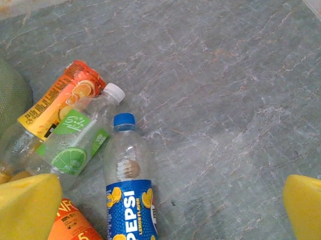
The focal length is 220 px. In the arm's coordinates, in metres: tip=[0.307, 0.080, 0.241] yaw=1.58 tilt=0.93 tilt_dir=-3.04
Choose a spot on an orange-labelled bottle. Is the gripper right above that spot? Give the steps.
Orange-labelled bottle: pixel (56, 100)
Where the gripper would land: (193, 204)
Error right in the picture ≈ -0.187 m
Error up in the picture ≈ 0.134 m
Picture right, in the arm's axes = (cos(yaw), sin(yaw)) = (cos(1.58), sin(1.58)) = (-0.009, 1.000)
Picture up, in the arm's axes = (-sin(yaw), cos(yaw)) = (-1.000, -0.009)
Move = error right × picture right + error up × picture up = -0.187 × (-0.009, 1.000) + 0.134 × (-1.000, -0.009) = (-0.132, -0.188) m
New position = tip + move = (0.307, 0.080) + (-0.132, -0.188) = (0.175, -0.108) m
Length of the move = √((-0.132)² + (-0.188)²) = 0.230 m
Lined up (within 0.02 m)? 0.230 ≥ 0.02, so no
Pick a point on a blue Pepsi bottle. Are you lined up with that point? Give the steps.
Blue Pepsi bottle: pixel (129, 183)
Where the gripper would land: (193, 204)
Error right in the picture ≈ -0.072 m
Error up in the picture ≈ 0.021 m
Picture right, in the arm's axes = (cos(yaw), sin(yaw)) = (cos(1.58), sin(1.58)) = (-0.009, 1.000)
Picture up, in the arm's axes = (-sin(yaw), cos(yaw)) = (-1.000, -0.009)
Move = error right × picture right + error up × picture up = -0.072 × (-0.009, 1.000) + 0.021 × (-1.000, -0.009) = (-0.020, -0.072) m
New position = tip + move = (0.307, 0.080) + (-0.020, -0.072) = (0.287, 0.008) m
Length of the move = √((-0.020)² + (-0.072)²) = 0.075 m
Lined up (within 0.02 m)? 0.075 ≥ 0.02, so no
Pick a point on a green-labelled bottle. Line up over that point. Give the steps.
Green-labelled bottle: pixel (72, 143)
Where the gripper would land: (193, 204)
Error right in the picture ≈ -0.152 m
Error up in the picture ≈ 0.070 m
Picture right, in the arm's axes = (cos(yaw), sin(yaw)) = (cos(1.58), sin(1.58)) = (-0.009, 1.000)
Picture up, in the arm's axes = (-sin(yaw), cos(yaw)) = (-1.000, -0.009)
Move = error right × picture right + error up × picture up = -0.152 × (-0.009, 1.000) + 0.070 × (-1.000, -0.009) = (-0.069, -0.153) m
New position = tip + move = (0.307, 0.080) + (-0.069, -0.153) = (0.238, -0.073) m
Length of the move = √((-0.069)² + (-0.153)²) = 0.168 m
Already lined up (within 0.02 m)? 0.168 ≥ 0.02, so no
